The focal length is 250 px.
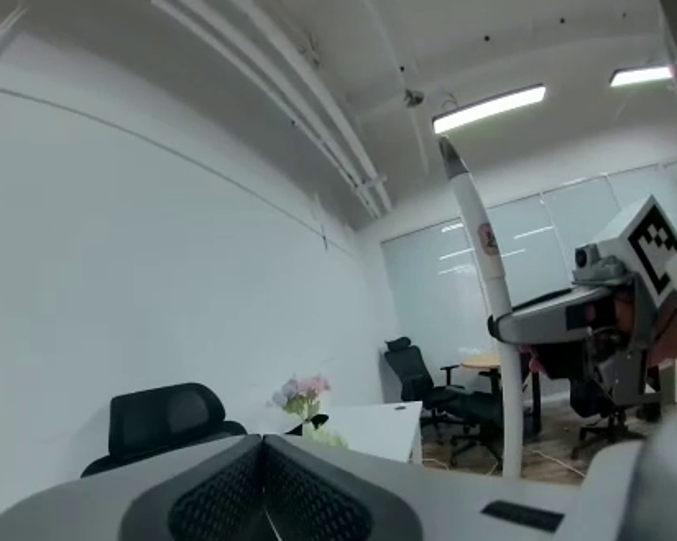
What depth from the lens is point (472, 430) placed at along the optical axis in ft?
7.344

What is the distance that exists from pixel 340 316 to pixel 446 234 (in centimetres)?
194.8

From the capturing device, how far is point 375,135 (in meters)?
3.181

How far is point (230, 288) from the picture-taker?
99.5 centimetres

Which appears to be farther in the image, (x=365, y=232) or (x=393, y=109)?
(x=365, y=232)

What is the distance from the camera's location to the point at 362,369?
229.8cm

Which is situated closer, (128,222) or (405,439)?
(128,222)

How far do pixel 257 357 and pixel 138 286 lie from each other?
1.989 ft

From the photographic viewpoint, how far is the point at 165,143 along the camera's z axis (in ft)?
2.881

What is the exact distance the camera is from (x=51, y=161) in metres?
0.406

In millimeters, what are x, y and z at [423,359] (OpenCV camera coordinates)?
(1108, 1075, 3083)

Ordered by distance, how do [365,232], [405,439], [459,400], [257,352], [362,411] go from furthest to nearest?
[365,232] → [459,400] → [362,411] → [257,352] → [405,439]

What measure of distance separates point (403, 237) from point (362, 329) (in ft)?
4.804

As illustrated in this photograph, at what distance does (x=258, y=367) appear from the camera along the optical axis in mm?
1003

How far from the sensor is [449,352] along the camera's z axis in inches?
117.99

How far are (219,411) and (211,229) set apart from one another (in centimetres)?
76.6

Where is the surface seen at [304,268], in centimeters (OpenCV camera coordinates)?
(-23.4, -1.4, 175.9)
